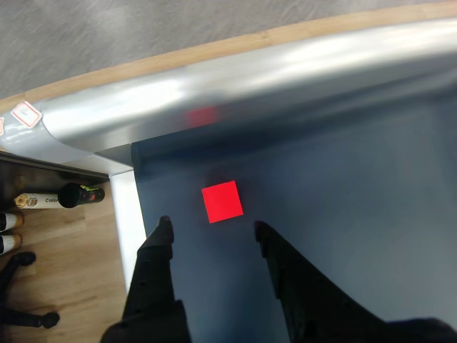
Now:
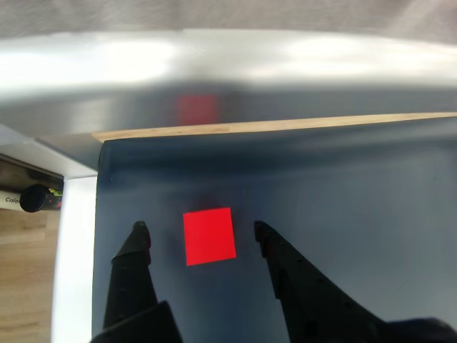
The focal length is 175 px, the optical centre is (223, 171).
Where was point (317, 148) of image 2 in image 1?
[306, 121]
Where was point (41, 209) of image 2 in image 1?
[78, 203]
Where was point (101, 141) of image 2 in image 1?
[130, 143]
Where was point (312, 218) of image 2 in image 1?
[304, 180]
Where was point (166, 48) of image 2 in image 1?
[174, 83]
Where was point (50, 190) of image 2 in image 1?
[82, 186]
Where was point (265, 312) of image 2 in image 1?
hidden
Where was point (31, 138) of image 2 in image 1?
[93, 152]
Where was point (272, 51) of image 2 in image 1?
[245, 70]
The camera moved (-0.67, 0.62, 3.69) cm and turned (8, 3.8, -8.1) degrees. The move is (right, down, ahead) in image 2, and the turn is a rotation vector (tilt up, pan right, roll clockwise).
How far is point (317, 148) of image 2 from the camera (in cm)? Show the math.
In image 1: (306, 121)
Lens distortion: small
Without the rotation = (306, 121) rotated by (-8, -3.8, 8.1) degrees = (295, 158)
Parallax in x = 295 - 317 = -22 px
Pixels from centre = 295 - 223 = 72 px
Depth = (focal length * move right - pixels from centre * move ahead) / parallax = (175 * (-0.67) - 72 * 3.69) / (-22) = (-117.25 - 265.68) / (-22) = -382.93 / (-22) = 17.4 cm
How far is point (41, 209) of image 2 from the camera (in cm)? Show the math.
In image 1: (78, 203)
Lens distortion: small
Without the rotation = (78, 203) rotated by (-8, -3.8, 8.1) degrees = (47, 208)
Parallax in x = 47 - 41 = 6 px, too small to triangulate
Estimated depth ≈ 70.0 cm
